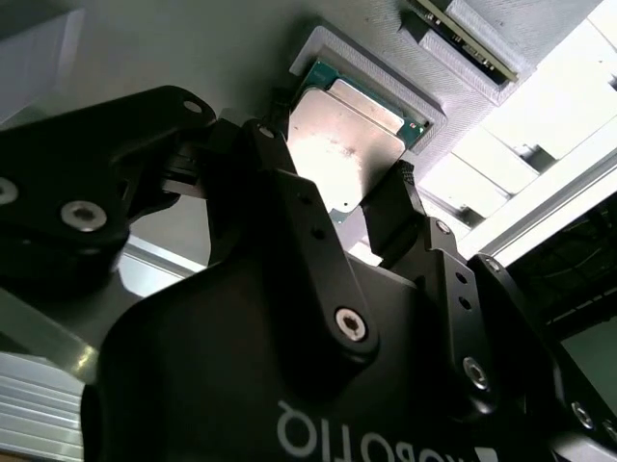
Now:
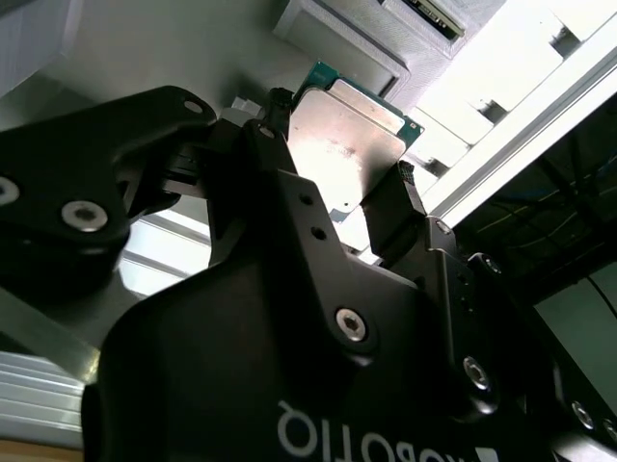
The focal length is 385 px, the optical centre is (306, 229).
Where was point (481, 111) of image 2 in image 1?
[524, 156]
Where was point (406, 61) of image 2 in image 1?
[441, 102]
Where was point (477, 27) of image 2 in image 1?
[532, 70]
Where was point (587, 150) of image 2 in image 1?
out of view
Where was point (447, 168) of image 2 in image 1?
[483, 219]
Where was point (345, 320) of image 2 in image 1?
on the gripper
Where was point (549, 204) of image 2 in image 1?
[577, 234]
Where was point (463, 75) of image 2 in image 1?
[506, 119]
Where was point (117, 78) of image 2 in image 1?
hidden
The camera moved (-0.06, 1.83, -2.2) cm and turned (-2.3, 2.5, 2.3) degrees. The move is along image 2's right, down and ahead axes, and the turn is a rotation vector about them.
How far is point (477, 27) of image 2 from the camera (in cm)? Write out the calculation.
Match in image 1: (532, 70)
Lens distortion: small
Corrected for the turn = (532, 70) rotated by (2.3, -2.5, -2.3) degrees = (507, 47)
Parallax in x = 507 - 477 = 30 px
Pixels from centre = 507 - 306 = 201 px
Depth = (focal length × move right - pixels from centre × move ahead) / parallax = (385 × (-0.06) - 201 × (-2.2)) / 30 = (-23.1 - (-442.2)) / 30 = 419.1 / 30 = 14.0 cm
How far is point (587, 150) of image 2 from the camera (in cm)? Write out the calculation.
Match in image 1: out of view, so can't triangulate
Depth by eye ≈ 114.5 cm
